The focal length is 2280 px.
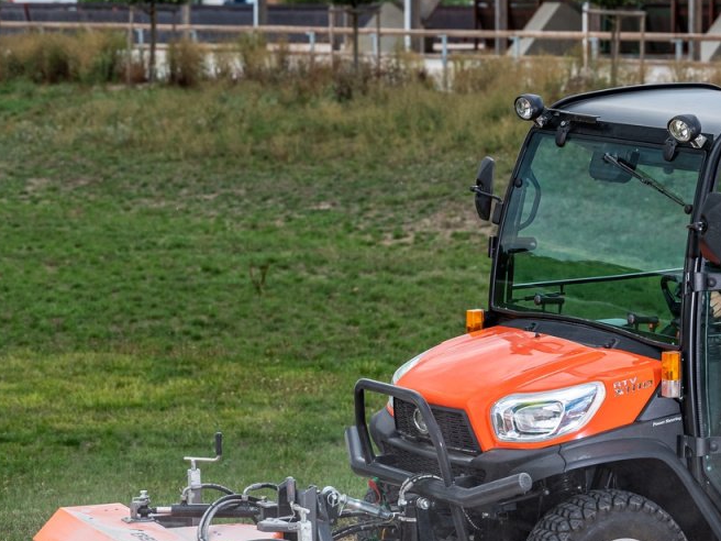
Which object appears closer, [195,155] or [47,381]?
[47,381]

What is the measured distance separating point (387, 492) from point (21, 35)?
116 feet

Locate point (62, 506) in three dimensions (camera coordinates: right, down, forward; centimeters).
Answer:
(-146, 115, 1132)

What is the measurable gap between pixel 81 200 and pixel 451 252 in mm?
6793

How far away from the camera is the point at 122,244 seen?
77.8 feet

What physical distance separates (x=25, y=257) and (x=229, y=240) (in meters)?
2.46

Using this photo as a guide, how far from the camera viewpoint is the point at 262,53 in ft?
123

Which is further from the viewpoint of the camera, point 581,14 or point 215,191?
point 581,14

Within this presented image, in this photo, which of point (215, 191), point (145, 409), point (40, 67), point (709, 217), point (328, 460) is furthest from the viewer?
point (40, 67)

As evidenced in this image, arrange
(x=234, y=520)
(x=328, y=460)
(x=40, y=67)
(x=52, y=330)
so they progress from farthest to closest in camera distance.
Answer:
(x=40, y=67)
(x=52, y=330)
(x=328, y=460)
(x=234, y=520)

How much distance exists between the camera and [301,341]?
17.9 meters

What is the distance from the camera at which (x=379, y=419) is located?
8641mm

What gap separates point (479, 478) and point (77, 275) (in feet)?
45.2

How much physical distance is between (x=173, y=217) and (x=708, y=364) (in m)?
18.8

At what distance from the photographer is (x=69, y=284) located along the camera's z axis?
2091cm

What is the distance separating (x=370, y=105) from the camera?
3262 cm

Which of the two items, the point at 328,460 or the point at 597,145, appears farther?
the point at 328,460

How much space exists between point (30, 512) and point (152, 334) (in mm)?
7289

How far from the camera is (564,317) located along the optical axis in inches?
336

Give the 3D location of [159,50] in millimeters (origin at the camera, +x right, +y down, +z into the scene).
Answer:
(-3622, -3988, 41479)

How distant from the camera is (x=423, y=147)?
97.1 feet

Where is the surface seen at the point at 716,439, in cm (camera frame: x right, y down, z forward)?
(126, 60, 806)

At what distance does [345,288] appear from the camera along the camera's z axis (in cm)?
2076
